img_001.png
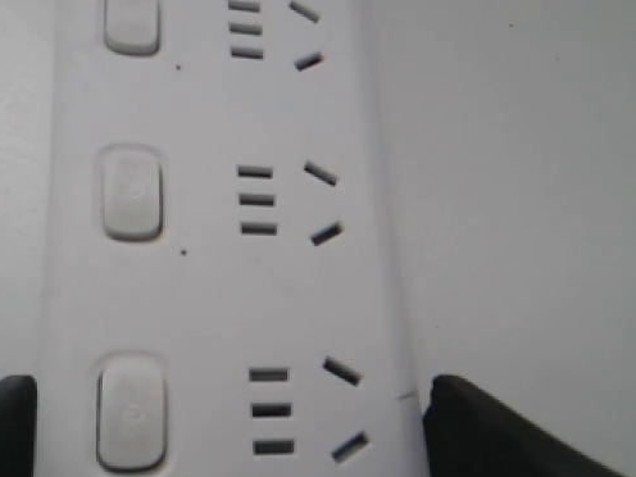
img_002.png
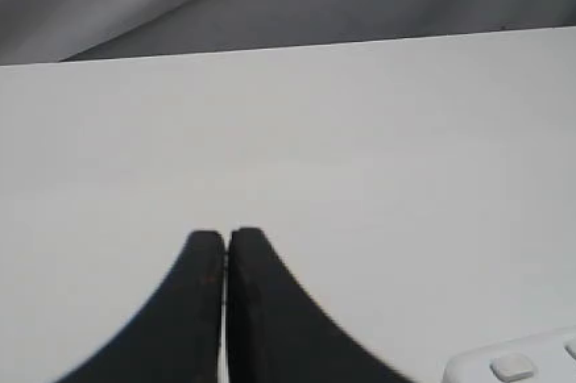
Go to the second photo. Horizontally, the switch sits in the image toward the right.
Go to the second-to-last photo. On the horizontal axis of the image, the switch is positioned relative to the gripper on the left.
